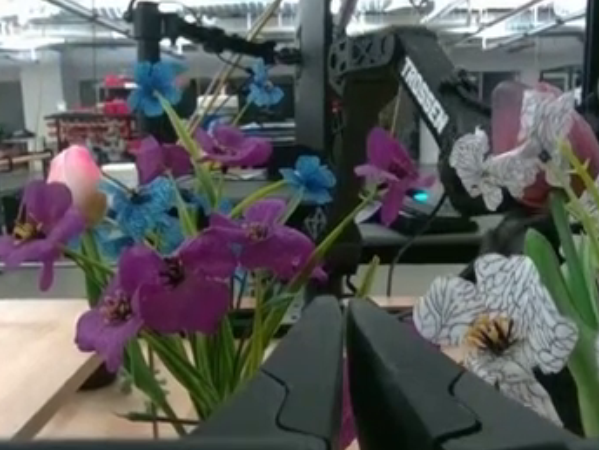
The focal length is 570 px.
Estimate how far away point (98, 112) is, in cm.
449.5
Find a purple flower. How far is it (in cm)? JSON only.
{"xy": [49, 225], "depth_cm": 20.0}
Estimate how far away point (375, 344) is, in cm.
8.3
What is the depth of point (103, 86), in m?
4.490
